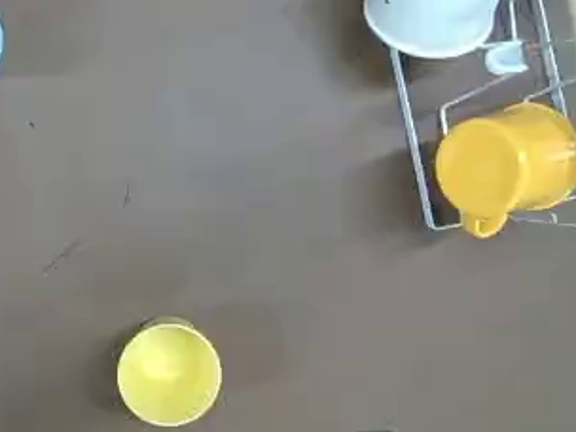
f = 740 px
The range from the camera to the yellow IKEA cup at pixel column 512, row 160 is 45.8 cm.
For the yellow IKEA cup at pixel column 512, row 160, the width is 9.5 cm.
